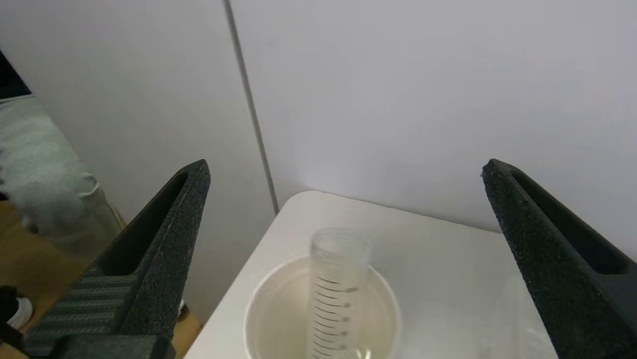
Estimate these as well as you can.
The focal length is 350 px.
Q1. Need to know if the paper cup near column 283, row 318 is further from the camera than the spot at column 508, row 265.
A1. nope

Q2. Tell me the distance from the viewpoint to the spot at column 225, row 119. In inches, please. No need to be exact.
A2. I'd estimate 15 inches.

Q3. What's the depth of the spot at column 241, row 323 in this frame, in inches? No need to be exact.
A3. Its depth is about 11 inches.

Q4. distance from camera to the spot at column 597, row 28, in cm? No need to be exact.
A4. Depth: 20 centimeters.

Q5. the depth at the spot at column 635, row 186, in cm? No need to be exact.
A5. Around 25 centimeters.

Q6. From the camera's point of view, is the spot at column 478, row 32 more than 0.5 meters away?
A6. nope

